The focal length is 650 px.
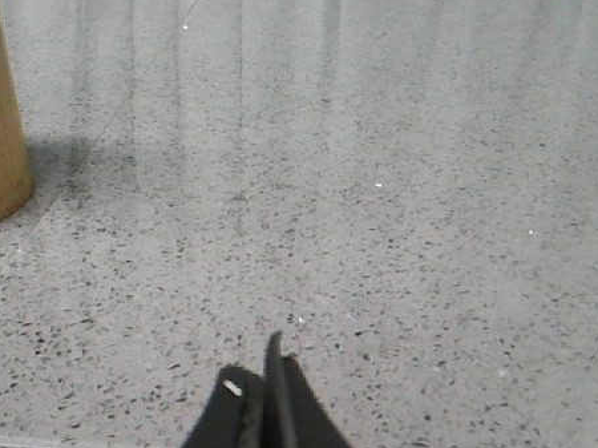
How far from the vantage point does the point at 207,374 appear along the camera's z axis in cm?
20.2

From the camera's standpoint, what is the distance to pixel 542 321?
232mm

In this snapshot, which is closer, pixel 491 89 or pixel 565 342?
pixel 565 342

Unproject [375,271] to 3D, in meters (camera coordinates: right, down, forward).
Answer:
(0.029, 0.018, 0.252)

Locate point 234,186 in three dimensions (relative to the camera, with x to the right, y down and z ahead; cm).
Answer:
(-3.0, -1.8, 30.7)

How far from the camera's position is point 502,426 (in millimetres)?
190

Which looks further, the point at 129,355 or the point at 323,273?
the point at 323,273

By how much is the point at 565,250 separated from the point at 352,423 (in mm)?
130

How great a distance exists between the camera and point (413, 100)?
16.23 inches

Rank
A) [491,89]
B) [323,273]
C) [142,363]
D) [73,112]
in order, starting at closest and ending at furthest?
[142,363] → [323,273] → [73,112] → [491,89]

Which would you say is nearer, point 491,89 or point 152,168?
point 152,168

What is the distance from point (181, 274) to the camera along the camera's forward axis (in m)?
0.24

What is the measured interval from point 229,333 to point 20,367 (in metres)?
0.07

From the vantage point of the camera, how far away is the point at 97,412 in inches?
7.32

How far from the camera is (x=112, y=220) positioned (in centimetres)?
27.7

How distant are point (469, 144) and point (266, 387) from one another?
28.1 centimetres

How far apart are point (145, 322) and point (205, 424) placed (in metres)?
0.14

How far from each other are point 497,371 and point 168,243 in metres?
0.13

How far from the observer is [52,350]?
0.21 meters

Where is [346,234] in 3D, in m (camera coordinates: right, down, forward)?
(0.020, 0.004, 0.275)

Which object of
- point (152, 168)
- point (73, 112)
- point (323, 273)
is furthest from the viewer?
point (73, 112)

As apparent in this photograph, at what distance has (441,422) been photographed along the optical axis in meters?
0.19

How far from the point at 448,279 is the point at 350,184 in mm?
81
